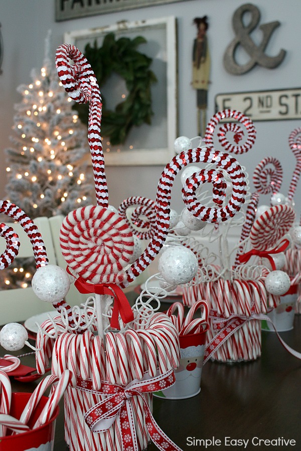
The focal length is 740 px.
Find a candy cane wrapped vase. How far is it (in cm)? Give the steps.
Pixel: (233, 316)
Opposite edges: (227, 279), (238, 362)
Span in pixels = sqrt((238 - 227)^2 + (362 - 279)^2) = 84 px
Real span: about 13.6 cm
Depth = focal length * real span / span in pixels = 740 * 13.6 / 84 = 119.8 cm
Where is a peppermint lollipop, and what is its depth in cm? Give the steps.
Pixel: (97, 244)
Opposite edges: (74, 210), (121, 282)
Span in pixels = sqrt((121 - 74)^2 + (282 - 210)^2) = 86 px
Real span: about 10.3 cm
Depth = focal length * real span / span in pixels = 740 * 10.3 / 86 = 88.6 cm
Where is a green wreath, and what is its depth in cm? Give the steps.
Pixel: (133, 80)
Opposite edges: (119, 38), (123, 142)
Span in pixels = sqrt((123 - 119)^2 + (142 - 38)^2) = 104 px
Real span: about 41.9 cm
Depth = focal length * real span / span in pixels = 740 * 41.9 / 104 = 298.1 cm
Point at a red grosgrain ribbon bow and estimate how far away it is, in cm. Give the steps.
Pixel: (111, 291)
Opposite edges: (67, 268), (133, 318)
Span in pixels = sqrt((133 - 67)^2 + (318 - 268)^2) = 83 px
Real span: about 10.4 cm
Depth = focal length * real span / span in pixels = 740 * 10.4 / 83 = 92.7 cm
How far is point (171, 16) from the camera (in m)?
2.871
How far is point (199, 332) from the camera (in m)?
1.081
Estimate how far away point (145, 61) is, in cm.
290.0
